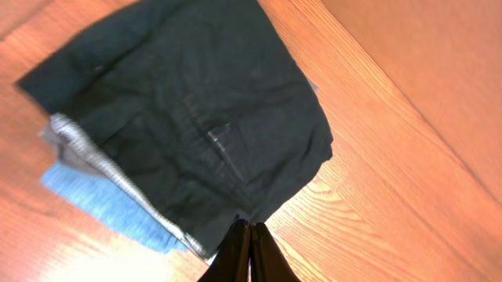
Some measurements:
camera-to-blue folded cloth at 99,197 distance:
310 mm.
